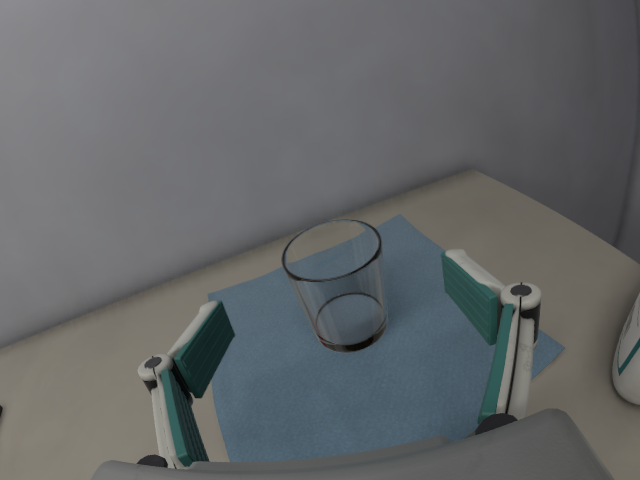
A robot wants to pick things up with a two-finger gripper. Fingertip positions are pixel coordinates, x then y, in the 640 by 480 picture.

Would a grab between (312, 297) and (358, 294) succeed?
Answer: No

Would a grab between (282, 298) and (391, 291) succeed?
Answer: Yes

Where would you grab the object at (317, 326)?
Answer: [[286, 289], [390, 261]]

